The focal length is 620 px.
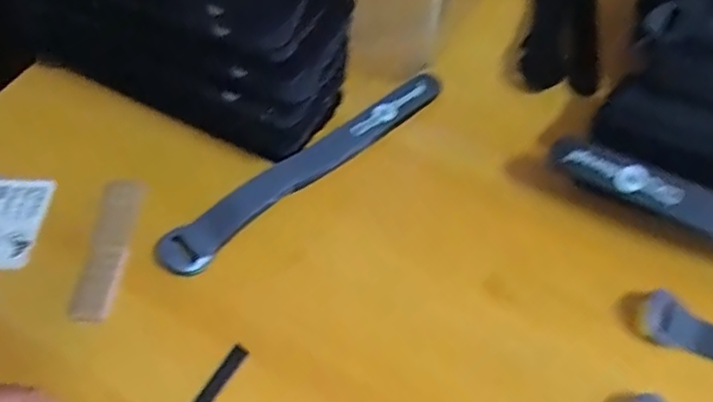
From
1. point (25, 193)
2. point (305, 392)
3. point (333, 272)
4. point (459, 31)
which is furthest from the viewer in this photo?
point (459, 31)

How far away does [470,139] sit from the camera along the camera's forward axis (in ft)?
1.25

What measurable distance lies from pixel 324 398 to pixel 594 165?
0.20 metres

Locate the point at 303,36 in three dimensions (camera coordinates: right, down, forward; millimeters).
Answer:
(-27, -82, 312)

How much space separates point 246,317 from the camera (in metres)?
0.32

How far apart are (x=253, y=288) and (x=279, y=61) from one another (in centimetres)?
11.8

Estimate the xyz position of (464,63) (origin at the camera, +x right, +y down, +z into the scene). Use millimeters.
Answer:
(71, -91, 412)

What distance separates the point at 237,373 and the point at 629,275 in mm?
212

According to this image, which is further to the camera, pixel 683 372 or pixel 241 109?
pixel 241 109

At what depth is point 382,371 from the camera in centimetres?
30.5

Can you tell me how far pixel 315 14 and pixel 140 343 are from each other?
187 millimetres

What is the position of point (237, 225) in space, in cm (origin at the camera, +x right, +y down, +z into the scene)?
(-6.6, 1.4, 34.5)

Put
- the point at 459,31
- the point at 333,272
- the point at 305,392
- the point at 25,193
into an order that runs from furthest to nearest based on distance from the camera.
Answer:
the point at 459,31 > the point at 25,193 > the point at 333,272 > the point at 305,392

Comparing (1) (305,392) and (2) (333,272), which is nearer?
(1) (305,392)

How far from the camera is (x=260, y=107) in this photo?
1.144 feet

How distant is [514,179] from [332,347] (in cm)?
14.7

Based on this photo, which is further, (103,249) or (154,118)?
(154,118)

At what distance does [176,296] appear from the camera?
0.33 m

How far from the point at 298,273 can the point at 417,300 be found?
0.214 ft

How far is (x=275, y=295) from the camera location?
0.33m

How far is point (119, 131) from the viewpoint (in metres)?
0.44

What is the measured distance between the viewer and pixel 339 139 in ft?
1.22

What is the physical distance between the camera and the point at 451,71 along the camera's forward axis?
0.41 metres
